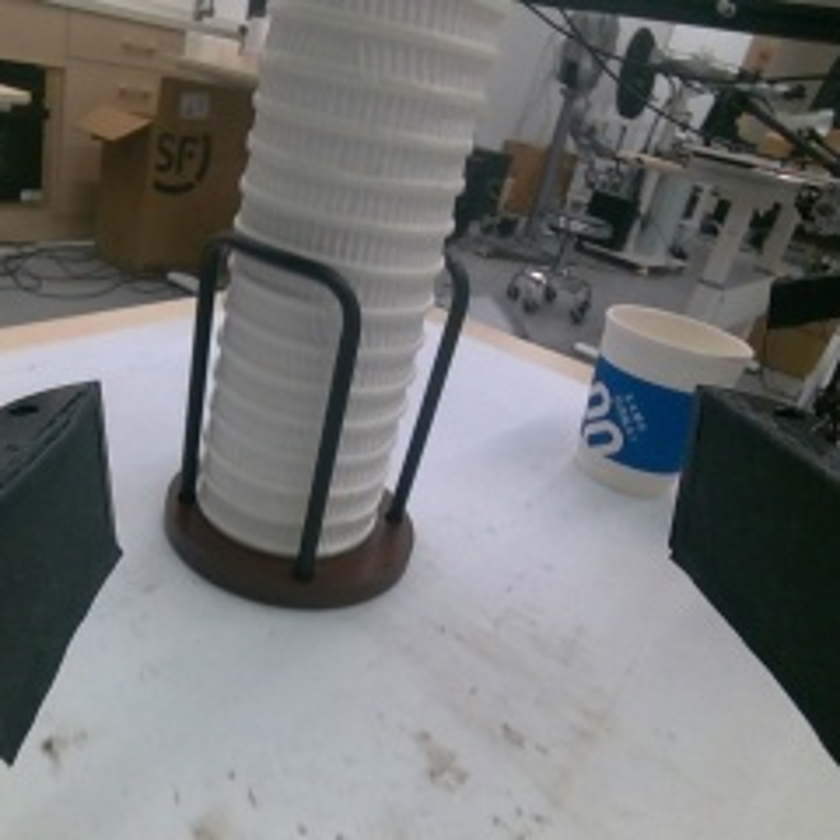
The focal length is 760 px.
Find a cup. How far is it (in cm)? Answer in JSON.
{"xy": [666, 355], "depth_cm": 39.1}
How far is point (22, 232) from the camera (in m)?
2.66
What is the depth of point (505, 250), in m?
3.94
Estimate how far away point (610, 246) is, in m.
4.42
